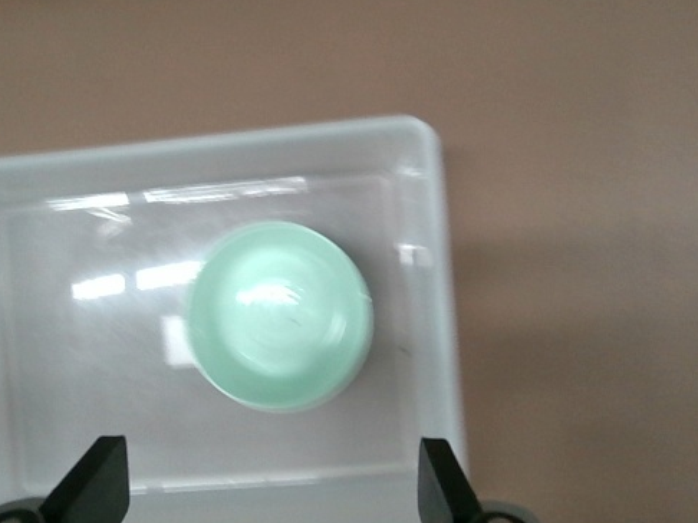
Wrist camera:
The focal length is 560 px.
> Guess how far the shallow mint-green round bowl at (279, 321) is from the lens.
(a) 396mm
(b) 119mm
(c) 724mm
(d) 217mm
a
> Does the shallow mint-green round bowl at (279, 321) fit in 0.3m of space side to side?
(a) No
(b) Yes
b
